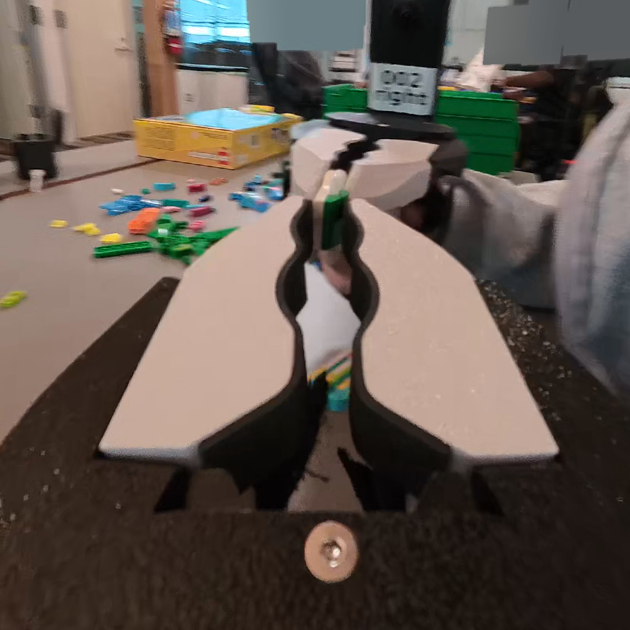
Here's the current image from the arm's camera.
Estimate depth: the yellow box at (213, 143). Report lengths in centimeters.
About 67 centimeters from the camera.
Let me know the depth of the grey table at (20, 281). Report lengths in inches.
Its depth is about 13 inches.
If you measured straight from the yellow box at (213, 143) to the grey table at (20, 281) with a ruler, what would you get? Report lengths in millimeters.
About 414 millimeters.
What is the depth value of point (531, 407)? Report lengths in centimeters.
I'd say 7 centimeters.
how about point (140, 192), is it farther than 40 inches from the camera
No.
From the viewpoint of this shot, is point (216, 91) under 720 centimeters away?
Yes.
